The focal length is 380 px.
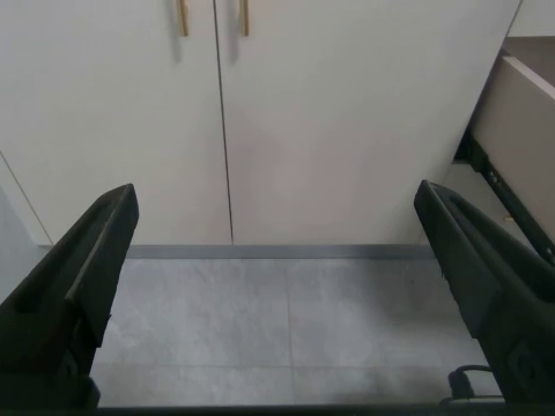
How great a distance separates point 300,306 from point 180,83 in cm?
55.9

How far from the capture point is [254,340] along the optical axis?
2.654ft

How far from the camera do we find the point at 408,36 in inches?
21.20

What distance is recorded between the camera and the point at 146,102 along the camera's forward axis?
0.582m

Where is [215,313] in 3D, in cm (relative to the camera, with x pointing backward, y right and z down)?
(-85.7, -14.4, 24.3)

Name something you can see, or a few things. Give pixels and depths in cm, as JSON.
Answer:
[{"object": "closed cabinet doors", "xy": [229, 116], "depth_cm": 61.0}]

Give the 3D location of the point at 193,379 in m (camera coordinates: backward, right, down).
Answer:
(-0.738, -0.168, 0.343)

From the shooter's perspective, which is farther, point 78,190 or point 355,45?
point 78,190

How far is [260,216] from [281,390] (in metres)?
0.345

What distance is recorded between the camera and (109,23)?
0.495 metres

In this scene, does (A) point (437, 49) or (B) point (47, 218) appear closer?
(A) point (437, 49)

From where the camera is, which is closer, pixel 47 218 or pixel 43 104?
pixel 43 104

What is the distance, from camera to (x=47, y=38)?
0.502 meters

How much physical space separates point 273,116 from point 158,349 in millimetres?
541

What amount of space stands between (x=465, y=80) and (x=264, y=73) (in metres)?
0.308

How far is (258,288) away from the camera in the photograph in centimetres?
91.8

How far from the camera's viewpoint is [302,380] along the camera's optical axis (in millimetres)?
745

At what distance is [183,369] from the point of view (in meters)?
0.753
